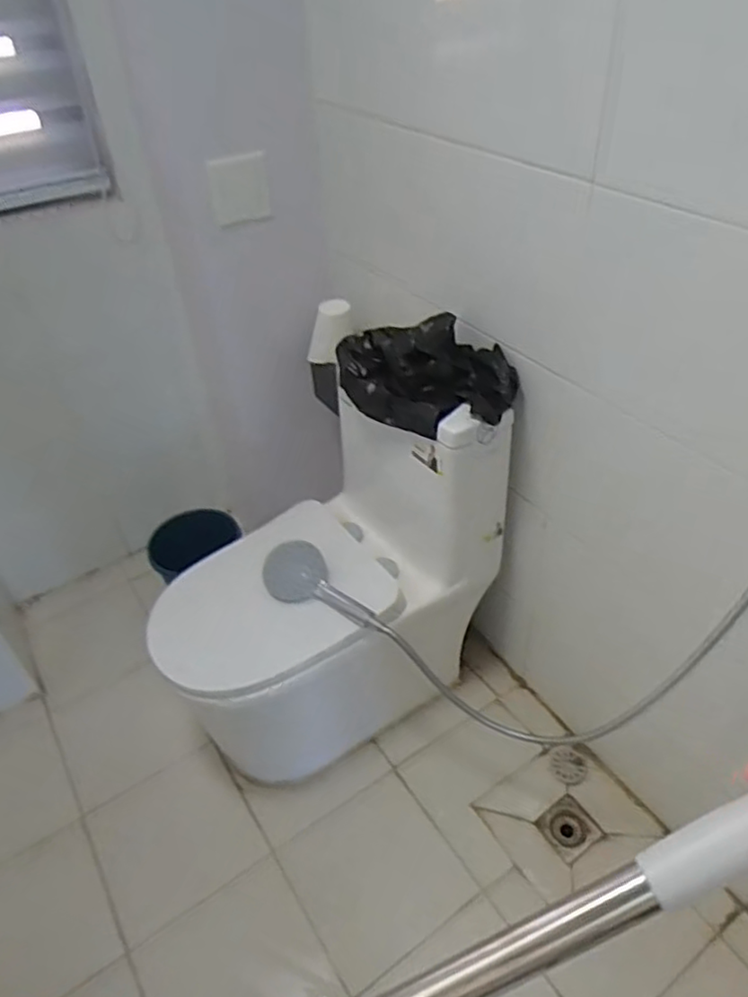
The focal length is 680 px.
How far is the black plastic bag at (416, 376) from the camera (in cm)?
123.0
